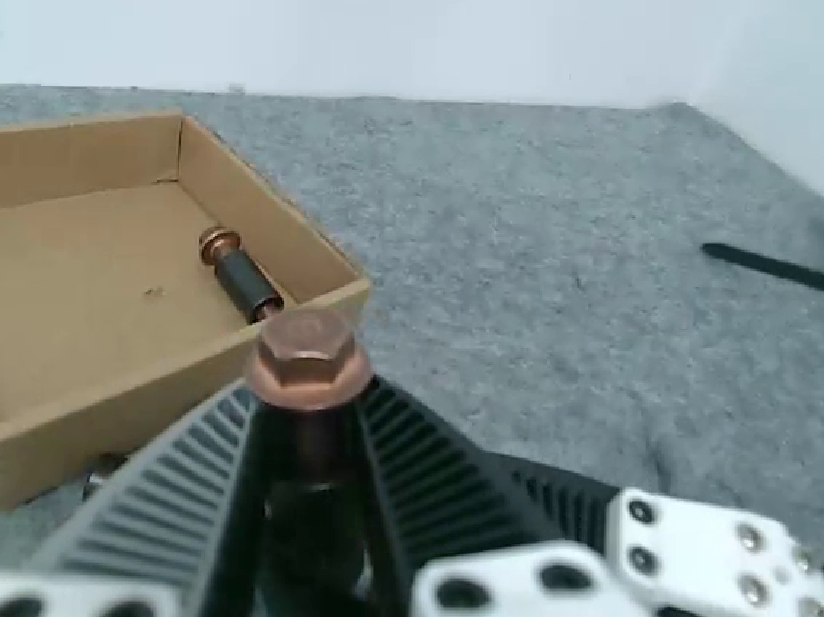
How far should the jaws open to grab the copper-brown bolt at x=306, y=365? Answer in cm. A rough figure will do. 2
